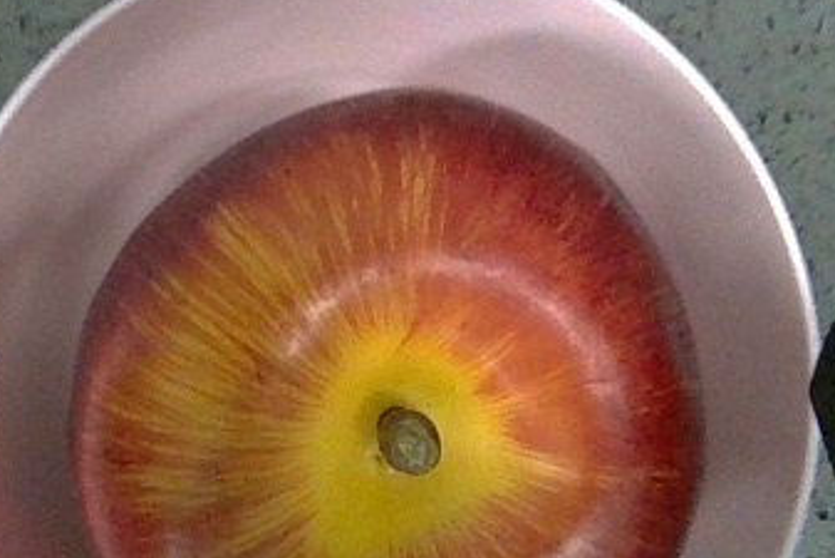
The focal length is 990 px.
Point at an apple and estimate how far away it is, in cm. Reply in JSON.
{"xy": [385, 417], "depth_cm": 9.9}
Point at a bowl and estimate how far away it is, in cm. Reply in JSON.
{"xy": [276, 26], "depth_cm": 15.1}
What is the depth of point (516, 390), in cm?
9.9
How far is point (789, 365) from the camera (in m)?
0.131
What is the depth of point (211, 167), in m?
0.115
